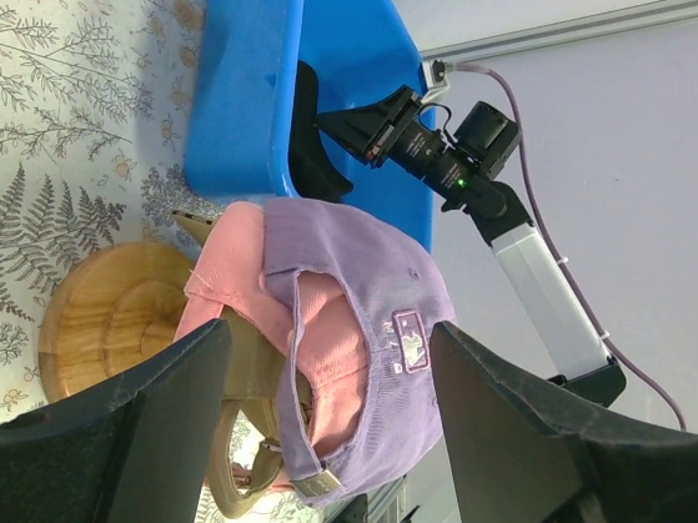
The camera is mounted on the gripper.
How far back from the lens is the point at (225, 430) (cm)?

21.7 cm

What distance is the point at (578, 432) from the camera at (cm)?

6.7 cm

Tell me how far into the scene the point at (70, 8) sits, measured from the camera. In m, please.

0.339 m

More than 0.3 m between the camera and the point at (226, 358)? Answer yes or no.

no

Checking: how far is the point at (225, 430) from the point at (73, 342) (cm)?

15.9 cm

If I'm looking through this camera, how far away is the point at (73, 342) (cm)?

31.2 cm

